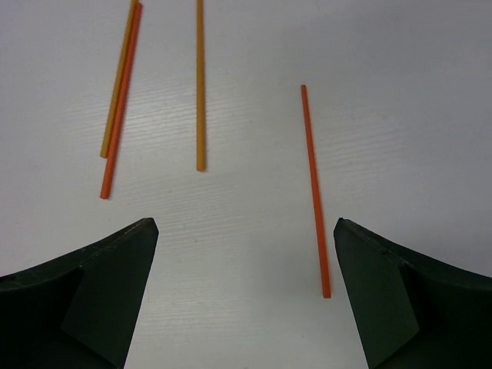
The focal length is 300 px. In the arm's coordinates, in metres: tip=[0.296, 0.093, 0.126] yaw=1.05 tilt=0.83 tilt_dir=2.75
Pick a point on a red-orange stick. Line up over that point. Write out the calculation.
Red-orange stick: pixel (317, 200)
Spot straight below the gripper: (265, 202)
Error right in the image ≈ 0.045 m
Error up in the image ≈ 0.003 m
Image right, in the arm's axes = (cos(yaw), sin(yaw)) = (cos(1.05), sin(1.05)) = (0.498, 0.867)
Image up, in the arm's axes = (-sin(yaw), cos(yaw)) = (-0.867, 0.498)
Move = error right · image right + error up · image up = 0.045 · (0.498, 0.867) + 0.003 · (-0.867, 0.498) = (0.020, 0.041) m
Target = tip + move = (0.296, 0.093) + (0.020, 0.041) = (0.316, 0.134) m
Length of the move = √(0.020² + 0.041²) = 0.046 m
Already lined up (within 0.02 m)? 0.046 ≥ 0.02, so no
